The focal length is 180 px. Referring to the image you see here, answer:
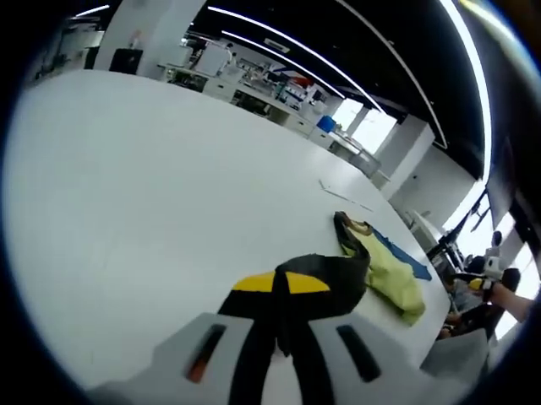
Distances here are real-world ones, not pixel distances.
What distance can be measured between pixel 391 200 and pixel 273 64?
6.48m

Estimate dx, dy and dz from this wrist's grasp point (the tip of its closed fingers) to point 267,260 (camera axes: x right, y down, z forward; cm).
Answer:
(-1.3, 3.6, 11.0)

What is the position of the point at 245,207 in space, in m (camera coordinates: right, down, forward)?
(-0.056, 0.016, 0.296)

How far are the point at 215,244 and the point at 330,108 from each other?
26.243 ft

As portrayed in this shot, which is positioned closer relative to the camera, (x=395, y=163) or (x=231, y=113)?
(x=231, y=113)

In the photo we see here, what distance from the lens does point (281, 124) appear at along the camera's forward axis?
2398 millimetres

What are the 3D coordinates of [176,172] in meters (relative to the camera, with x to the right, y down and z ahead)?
(-0.174, -0.042, 0.265)

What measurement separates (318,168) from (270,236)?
48.4 centimetres

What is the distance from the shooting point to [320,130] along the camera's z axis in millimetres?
2431

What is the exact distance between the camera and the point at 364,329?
0.05 metres

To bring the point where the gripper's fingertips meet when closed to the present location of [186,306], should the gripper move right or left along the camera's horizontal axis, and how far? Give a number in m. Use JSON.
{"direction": "left", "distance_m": 0.088}

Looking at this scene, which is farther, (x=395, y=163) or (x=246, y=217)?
(x=395, y=163)

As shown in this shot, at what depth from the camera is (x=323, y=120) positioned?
2590mm

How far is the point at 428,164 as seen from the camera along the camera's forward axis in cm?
392.5

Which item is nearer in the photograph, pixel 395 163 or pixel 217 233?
pixel 217 233

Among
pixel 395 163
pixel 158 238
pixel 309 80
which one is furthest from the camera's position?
pixel 309 80

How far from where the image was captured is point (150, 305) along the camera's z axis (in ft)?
0.37

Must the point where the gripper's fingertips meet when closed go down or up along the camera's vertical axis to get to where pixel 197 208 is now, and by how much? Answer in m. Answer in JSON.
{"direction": "up", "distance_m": 0.034}

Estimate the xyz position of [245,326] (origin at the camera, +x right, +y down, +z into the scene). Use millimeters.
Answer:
(-13, 53, 57)

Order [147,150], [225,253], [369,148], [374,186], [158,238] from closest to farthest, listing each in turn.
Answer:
[158,238]
[225,253]
[147,150]
[374,186]
[369,148]

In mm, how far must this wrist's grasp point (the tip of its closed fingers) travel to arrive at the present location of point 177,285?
110

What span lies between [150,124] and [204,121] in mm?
198

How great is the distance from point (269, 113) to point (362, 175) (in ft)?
7.88

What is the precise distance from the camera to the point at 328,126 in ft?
8.55

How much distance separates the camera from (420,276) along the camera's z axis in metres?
0.45

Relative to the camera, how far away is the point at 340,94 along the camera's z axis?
6.30 m

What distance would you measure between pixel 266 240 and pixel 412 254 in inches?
27.49
